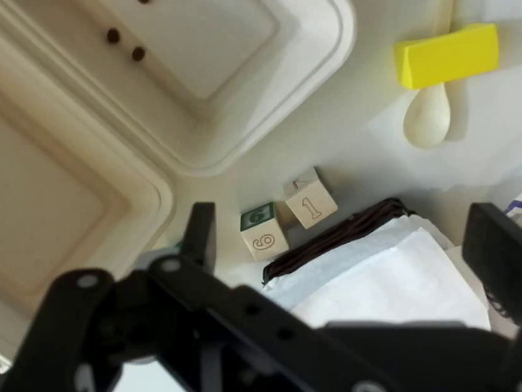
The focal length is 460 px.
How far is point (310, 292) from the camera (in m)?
0.306
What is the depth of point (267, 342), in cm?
8.2
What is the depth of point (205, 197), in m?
0.377
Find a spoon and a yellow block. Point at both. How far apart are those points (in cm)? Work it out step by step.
Spoon: pixel (428, 120), depth ≈ 35.0 cm
Yellow block: pixel (446, 56), depth ≈ 31.0 cm
Gap in the image plane ≈ 3.8 cm
Depth gap = 35.0 - 31.0 = 4.0 cm
Distance = √(gap in the image plane² + depth gap²) = √(3.8² + 4.0²) = 5.5 cm
